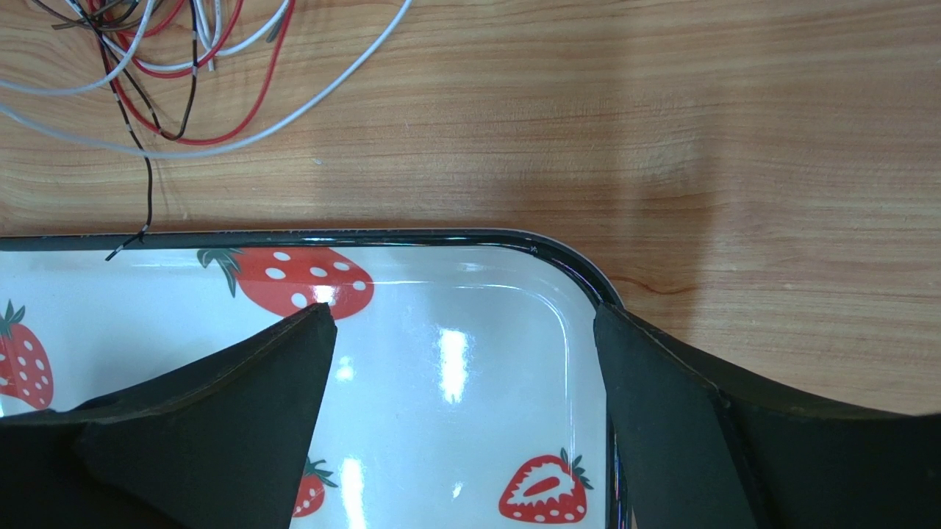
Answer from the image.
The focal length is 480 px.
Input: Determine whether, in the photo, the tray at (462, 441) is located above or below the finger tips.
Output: below
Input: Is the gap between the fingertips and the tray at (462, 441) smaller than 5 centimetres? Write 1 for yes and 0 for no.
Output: 0
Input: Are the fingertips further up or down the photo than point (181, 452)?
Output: up
